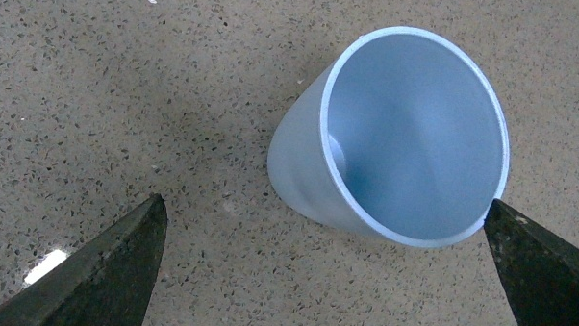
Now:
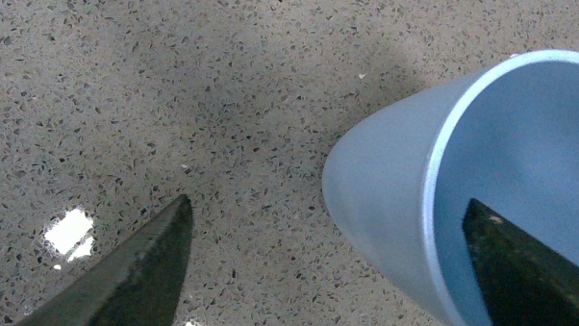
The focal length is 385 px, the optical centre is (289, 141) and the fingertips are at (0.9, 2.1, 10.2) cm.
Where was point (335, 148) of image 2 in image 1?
[272, 140]
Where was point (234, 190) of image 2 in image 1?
[198, 184]
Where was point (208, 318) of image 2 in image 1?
[183, 293]
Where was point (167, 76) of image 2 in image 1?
[134, 93]
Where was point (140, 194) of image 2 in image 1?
[118, 192]
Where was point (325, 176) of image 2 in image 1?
[268, 164]
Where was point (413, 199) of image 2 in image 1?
[320, 162]
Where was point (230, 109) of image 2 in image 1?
[189, 116]
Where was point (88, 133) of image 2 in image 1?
[70, 144]
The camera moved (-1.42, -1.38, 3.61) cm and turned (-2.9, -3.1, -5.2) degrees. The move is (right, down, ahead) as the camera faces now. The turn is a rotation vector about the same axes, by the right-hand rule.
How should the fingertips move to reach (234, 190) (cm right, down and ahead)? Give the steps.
In image 1: (198, 184)
Lens distortion: small
With the camera's turn undone = (198, 184) rotated by (2.9, 3.1, 5.2) degrees = (217, 157)
Disparity in y = 157 - 190 = -33 px
Pixels from centre = 157 - 141 = 16 px
Depth = (focal length * move down - pixels from centre * move ahead) / disparity = (385 * (-1.38) - 16 * 3.61) / (-33) = (-531.3 - 57.76) / (-33) = -589.06 / (-33) = 17.9 cm
Right of the camera = (x - centre x) * depth / focal length = (234 - 289) * 17.9 / 385 = -2.6 cm
Down from the camera = (y - centre y) * depth / focal length = (190 - 141) * 17.9 / 385 = 2.3 cm
Offset = (right, down, depth) - fingertips = (-2.6, 2.3, 17.9) - (0.9, 2.1, 10.2) = (-3.5, 0.2, 7.7) cm
Would the fingertips close on that exact spot? no
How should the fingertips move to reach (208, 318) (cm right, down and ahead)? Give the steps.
In image 1: (183, 293)
Lens distortion: small
With the camera's turn undone = (183, 293) rotated by (2.9, 3.1, 5.2) degrees = (195, 260)
Disparity in y = 260 - 318 = -58 px
Pixels from centre = 260 - 141 = 119 px
Depth = (focal length * move down - pixels from centre * move ahead) / disparity = (385 * (-1.38) - 119 * 3.61) / (-58) = (-531.3 - 429.59) / (-58) = -960.89 / (-58) = 16.6 cm
Right of the camera = (x - centre x) * depth / focal length = (208 - 289) * 16.6 / 385 = -3.5 cm
Down from the camera = (y - centre y) * depth / focal length = (318 - 141) * 16.6 / 385 = 7.6 cm
Offset = (right, down, depth) - fingertips = (-3.5, 7.6, 16.6) - (0.9, 2.1, 10.2) = (-4.4, 5.5, 6.4) cm
Would the fingertips close on that exact spot? no
